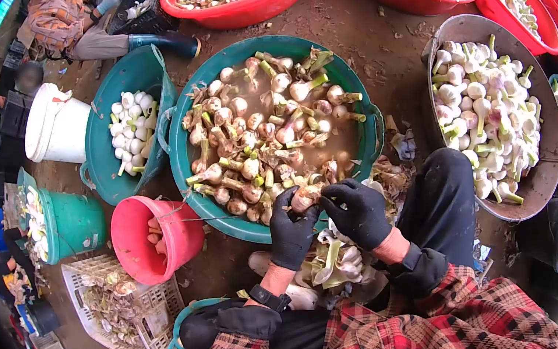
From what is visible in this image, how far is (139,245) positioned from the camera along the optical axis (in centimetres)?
62.8

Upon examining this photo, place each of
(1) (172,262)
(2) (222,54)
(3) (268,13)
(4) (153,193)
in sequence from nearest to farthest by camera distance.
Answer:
(1) (172,262) → (2) (222,54) → (3) (268,13) → (4) (153,193)

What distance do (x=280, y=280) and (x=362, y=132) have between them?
15.34 inches

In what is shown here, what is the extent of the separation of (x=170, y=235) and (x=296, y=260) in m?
0.362

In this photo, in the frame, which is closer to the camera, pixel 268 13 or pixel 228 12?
pixel 228 12

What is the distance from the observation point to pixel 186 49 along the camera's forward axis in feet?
2.358

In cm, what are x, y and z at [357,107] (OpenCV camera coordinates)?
(19.4, -16.5, 52.1)

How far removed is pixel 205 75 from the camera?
609mm

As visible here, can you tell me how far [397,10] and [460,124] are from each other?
572mm

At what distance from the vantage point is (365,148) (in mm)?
507

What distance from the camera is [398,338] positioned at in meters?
0.176

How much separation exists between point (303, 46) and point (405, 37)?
0.463 meters

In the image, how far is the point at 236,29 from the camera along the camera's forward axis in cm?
75.2

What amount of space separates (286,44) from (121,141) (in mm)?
725

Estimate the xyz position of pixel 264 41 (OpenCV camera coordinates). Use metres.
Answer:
(-0.049, -0.369, 0.553)

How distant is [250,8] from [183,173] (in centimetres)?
57.1

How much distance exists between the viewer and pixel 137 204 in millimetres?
637

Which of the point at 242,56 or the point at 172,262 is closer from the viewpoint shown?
the point at 172,262

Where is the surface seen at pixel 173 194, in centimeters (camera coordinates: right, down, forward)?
(-42.5, 8.5, 83.7)

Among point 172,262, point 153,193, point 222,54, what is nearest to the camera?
point 172,262

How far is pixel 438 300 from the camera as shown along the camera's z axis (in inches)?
9.37

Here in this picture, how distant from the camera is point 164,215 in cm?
52.4

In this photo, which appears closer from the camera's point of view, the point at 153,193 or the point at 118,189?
the point at 118,189
